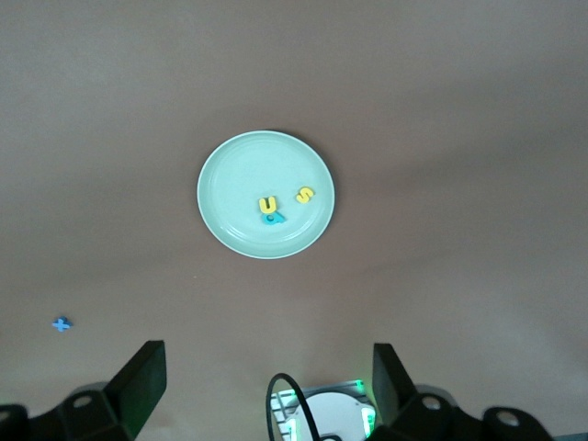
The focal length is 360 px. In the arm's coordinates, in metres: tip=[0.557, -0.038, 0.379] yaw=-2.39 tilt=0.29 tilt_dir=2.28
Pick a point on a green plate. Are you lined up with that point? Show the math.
Green plate: pixel (239, 184)
Where the gripper would land: (288, 159)
Offset right in the picture ≈ -0.072 m
Offset up in the picture ≈ -0.036 m
Picture right, in the arm's axes = (cos(yaw), sin(yaw)) = (cos(-2.39), sin(-2.39)) = (-0.731, -0.683)
Picture up, in the arm's axes = (-sin(yaw), cos(yaw)) = (0.683, -0.731)
Move = offset right × picture right + offset up × picture up = -0.072 × (-0.731, -0.683) + (-0.036) × (0.683, -0.731) = (0.028, 0.075) m
New position = tip + move = (0.557, -0.038) + (0.028, 0.075) = (0.585, 0.037) m
Distance to move = √(0.028² + 0.075²) = 0.080 m
Lined up (within 0.02 m)? 0.080 ≥ 0.02, so no
